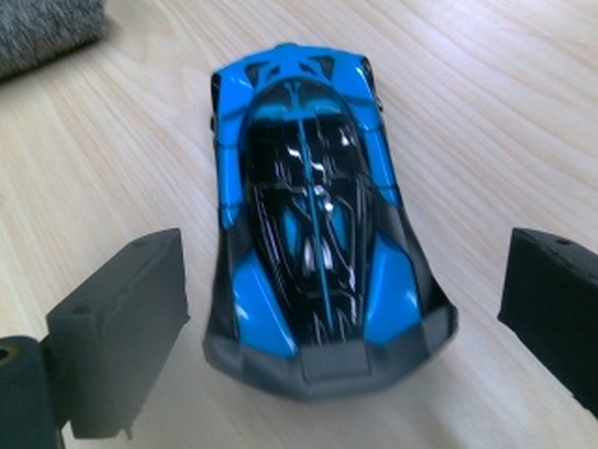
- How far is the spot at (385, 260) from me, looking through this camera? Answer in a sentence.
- Along the camera's viewing axis, the spot at (385, 260) is 119 millimetres out.
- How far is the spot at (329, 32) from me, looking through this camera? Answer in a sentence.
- Along the camera's viewing axis, the spot at (329, 32) is 211 millimetres out.
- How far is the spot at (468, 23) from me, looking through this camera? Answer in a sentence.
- Along the camera's viewing axis, the spot at (468, 23) is 209 millimetres out.
